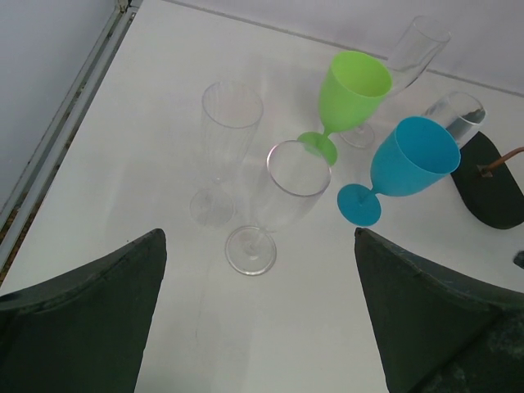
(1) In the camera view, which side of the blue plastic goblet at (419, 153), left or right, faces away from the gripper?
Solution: right
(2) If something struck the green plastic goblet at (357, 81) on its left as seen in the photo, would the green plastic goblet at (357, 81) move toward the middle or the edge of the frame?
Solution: the edge
